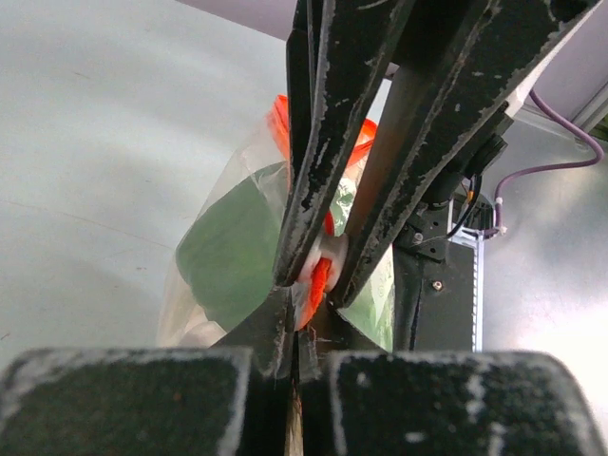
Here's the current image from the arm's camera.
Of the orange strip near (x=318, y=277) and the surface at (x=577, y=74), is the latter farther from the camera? yes
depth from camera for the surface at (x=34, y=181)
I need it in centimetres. Somewhere near 39.6 centimetres.
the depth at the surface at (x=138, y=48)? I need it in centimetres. Its depth is about 55.7 centimetres.
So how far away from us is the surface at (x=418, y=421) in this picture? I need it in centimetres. The camera is 3.1 centimetres from the surface at (x=418, y=421).
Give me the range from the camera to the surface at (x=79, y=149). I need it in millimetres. I'd estimate 432 millimetres.
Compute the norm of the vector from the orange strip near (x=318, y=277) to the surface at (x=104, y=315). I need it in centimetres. Straight line: 29.5 centimetres.
